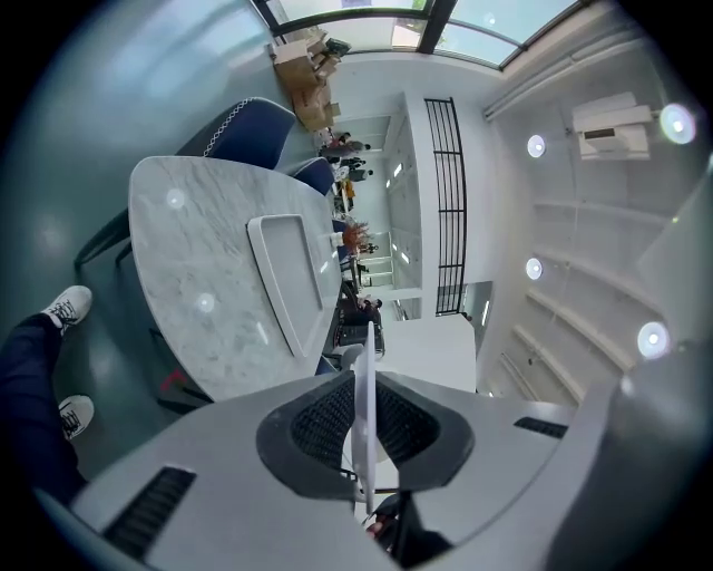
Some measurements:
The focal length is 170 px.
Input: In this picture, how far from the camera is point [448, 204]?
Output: Roughly 3.66 m
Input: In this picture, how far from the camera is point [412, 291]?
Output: Roughly 4.52 m
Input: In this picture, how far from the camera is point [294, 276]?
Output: Roughly 0.48 m
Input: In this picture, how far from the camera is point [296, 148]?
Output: Roughly 2.54 m
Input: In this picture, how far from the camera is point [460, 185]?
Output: Roughly 3.42 m
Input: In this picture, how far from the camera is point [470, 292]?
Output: Roughly 4.97 m
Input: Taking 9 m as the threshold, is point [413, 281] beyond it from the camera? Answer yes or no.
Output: No
